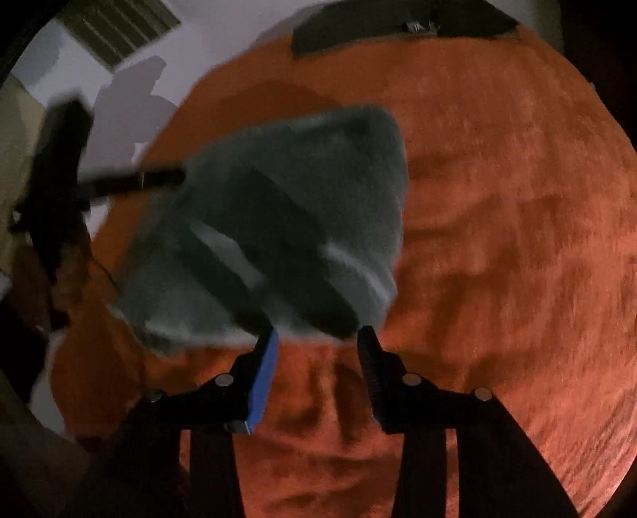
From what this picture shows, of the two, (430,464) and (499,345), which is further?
(499,345)

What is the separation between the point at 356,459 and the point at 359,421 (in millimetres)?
27

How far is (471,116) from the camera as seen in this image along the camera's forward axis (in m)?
0.165

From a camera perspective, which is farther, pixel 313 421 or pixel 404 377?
pixel 313 421

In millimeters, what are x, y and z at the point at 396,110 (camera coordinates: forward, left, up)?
(205, -81, 162)

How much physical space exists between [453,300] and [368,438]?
97 millimetres

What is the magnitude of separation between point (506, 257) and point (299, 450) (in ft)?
0.601

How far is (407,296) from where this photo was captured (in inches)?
5.64

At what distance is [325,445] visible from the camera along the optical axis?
126mm

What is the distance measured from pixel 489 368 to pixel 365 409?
0.078 metres

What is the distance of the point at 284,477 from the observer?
0.124 meters

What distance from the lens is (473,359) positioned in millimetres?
112

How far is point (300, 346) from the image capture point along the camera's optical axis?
0.159m

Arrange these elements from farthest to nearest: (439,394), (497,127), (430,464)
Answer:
(497,127) > (439,394) > (430,464)

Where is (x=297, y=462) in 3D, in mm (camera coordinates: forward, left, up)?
(126, 13, -130)

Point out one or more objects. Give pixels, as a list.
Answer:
- grey fleecy garment (278, 238)
- flat dark cloth (398, 24)
- orange plush blanket (497, 238)

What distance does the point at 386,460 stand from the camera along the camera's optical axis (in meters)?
0.108

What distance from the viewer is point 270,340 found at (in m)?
0.111
